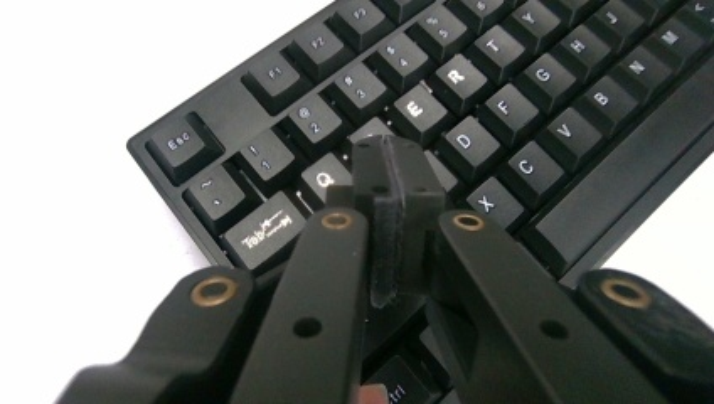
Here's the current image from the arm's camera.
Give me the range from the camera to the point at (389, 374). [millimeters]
97 mm
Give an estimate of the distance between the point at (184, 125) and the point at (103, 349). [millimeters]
75 mm
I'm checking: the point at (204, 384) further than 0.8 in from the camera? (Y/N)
Y
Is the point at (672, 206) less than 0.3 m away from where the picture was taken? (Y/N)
Y
